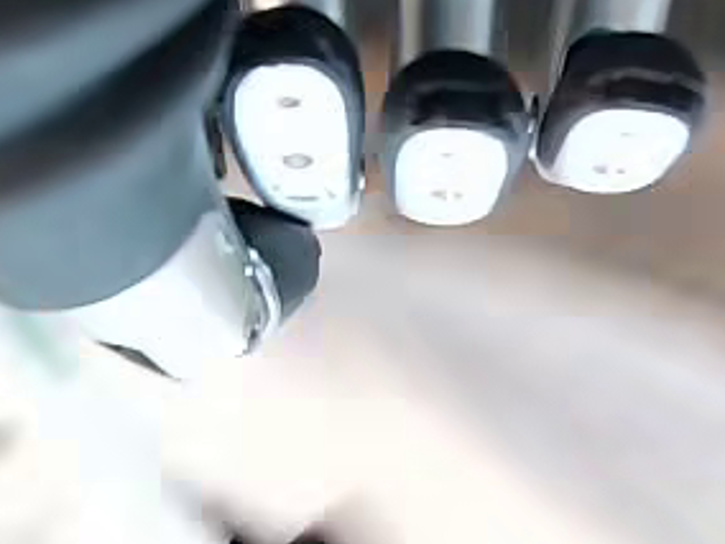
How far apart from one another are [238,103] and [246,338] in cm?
3.6

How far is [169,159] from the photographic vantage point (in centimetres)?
7.7

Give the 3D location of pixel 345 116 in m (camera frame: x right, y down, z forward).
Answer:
(-0.002, -0.023, 0.113)

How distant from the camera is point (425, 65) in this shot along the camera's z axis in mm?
122

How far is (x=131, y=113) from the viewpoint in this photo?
70mm

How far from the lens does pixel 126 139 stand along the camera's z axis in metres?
0.071

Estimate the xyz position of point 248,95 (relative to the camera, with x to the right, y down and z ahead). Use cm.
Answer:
(-1.6, -2.4, 10.9)

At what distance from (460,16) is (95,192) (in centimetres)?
8.0

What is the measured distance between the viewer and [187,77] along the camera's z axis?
0.073 m

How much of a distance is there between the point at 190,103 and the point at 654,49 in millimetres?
74

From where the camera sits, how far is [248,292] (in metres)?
0.117

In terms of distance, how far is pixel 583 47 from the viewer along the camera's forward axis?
0.117m

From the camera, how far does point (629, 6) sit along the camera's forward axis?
0.381 ft

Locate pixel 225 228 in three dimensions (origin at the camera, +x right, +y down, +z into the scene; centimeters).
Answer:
(-1.9, -0.6, 10.6)

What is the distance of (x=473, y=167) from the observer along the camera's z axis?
0.399 ft
